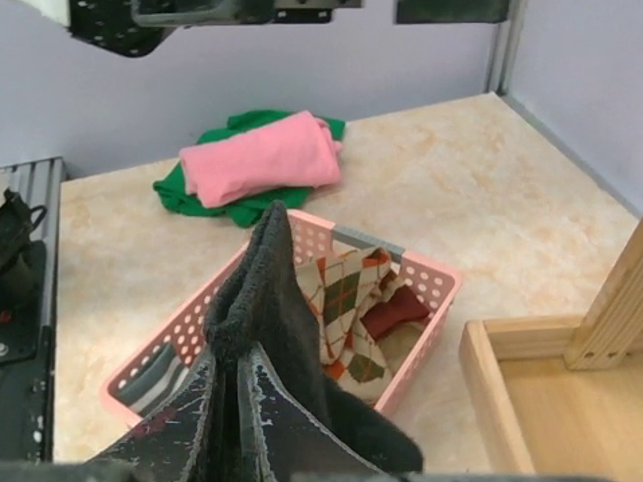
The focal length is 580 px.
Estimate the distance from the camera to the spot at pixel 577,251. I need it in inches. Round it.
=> 28 in
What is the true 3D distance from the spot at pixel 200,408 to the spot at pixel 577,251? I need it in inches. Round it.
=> 27 in
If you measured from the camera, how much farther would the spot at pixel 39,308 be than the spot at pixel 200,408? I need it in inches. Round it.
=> 21 in
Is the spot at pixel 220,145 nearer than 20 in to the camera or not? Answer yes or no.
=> no
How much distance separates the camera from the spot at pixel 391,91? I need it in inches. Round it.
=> 39 in
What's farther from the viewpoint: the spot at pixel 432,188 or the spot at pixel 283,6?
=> the spot at pixel 432,188
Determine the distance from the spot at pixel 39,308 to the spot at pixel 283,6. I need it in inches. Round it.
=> 21 in
